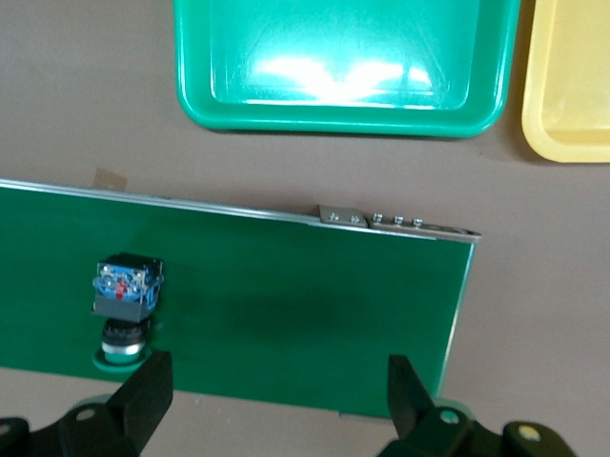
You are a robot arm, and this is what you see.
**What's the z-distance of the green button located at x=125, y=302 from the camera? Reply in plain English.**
Its depth is about 246 mm.

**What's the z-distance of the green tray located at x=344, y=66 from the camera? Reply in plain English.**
Its depth is about 298 mm.

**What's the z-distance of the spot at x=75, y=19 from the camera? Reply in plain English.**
Its depth is about 299 mm.

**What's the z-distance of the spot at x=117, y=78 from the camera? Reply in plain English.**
Its depth is about 308 mm.

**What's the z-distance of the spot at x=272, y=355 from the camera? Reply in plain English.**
Its depth is about 282 mm.

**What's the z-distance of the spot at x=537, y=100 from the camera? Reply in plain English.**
Its depth is about 274 mm.

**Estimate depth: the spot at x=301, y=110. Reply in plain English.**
About 299 mm.

